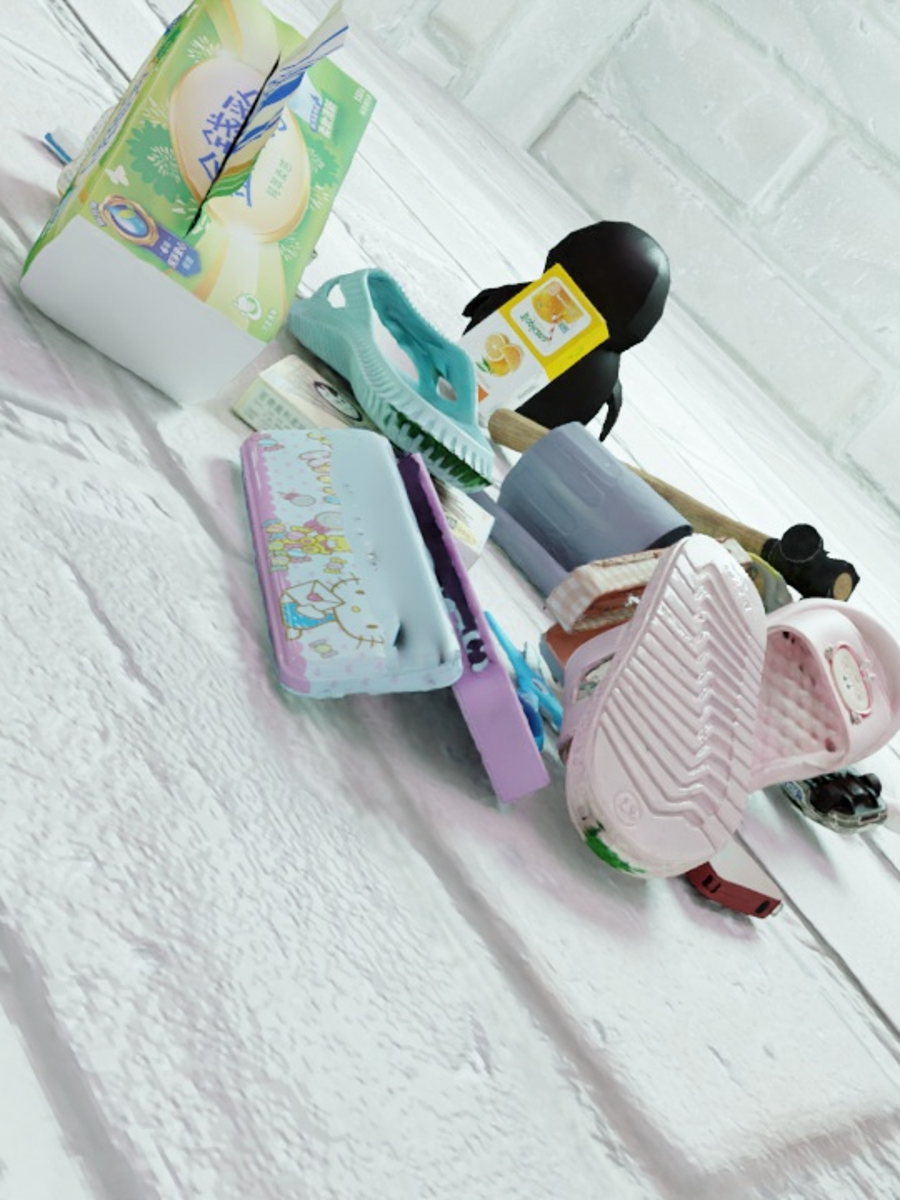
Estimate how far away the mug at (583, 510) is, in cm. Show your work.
Opposite edges: (534, 424), (670, 545)
Actual size ≈ 11.6 cm
Apparent size = sqrt((670 - 534)^2 + (545 - 424)^2) = 182 px
Focal length ≈ 1530 px
Distance from the camera = focal length * actual size / apparent size = 1530 * 11.6 / 182 = 97.5 cm
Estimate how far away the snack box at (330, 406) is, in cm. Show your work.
Opposite edges: (252, 379), (491, 532)
Actual size ≈ 15.5 cm
Apparent size = sqrt((491 - 252)^2 + (532 - 379)^2) = 284 px
Distance from the camera = focal length * actual size / apparent size = 1530 * 15.5 / 284 = 83.5 cm
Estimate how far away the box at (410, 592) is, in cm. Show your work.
Opposite edges: (344, 428), (503, 802)
Actual size ≈ 18.4 cm
Apparent size = sqrt((503 - 344)^2 + (802 - 428)^2) = 406 px
Distance from the camera = focal length * actual size / apparent size = 1530 * 18.4 / 406 = 69.3 cm
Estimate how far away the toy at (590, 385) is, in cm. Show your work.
Opposite edges: (468, 330), (630, 222)
Actual size ≈ 15.6 cm
Apparent size = sqrt((630 - 468)^2 + (330 - 222)^2) = 195 px
Distance from the camera = focal length * actual size / apparent size = 1530 * 15.6 / 195 = 122.4 cm
